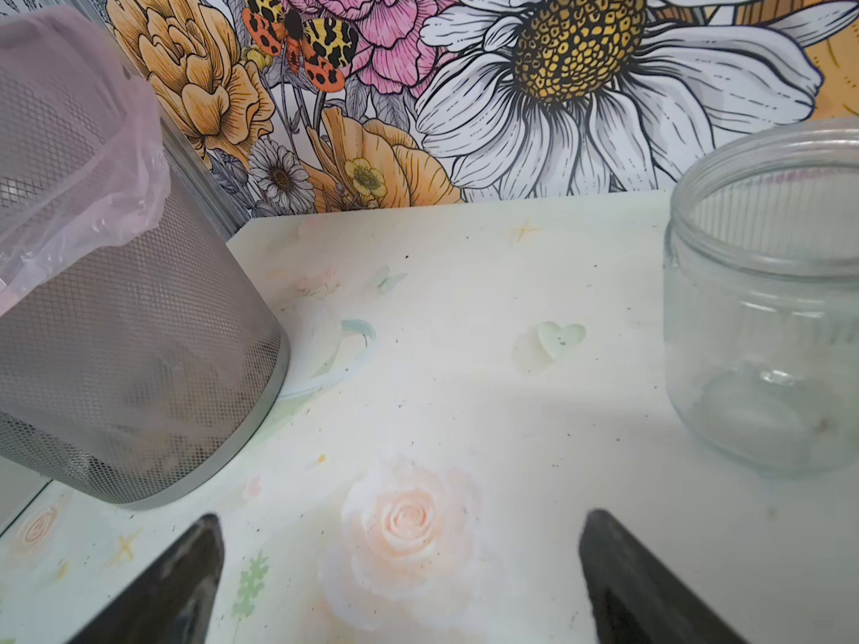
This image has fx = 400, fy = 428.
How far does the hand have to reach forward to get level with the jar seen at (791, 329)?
48 millimeters.
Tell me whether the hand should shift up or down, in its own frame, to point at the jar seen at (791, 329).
Up.
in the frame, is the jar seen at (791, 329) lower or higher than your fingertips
Higher.
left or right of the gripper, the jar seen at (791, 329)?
Right.
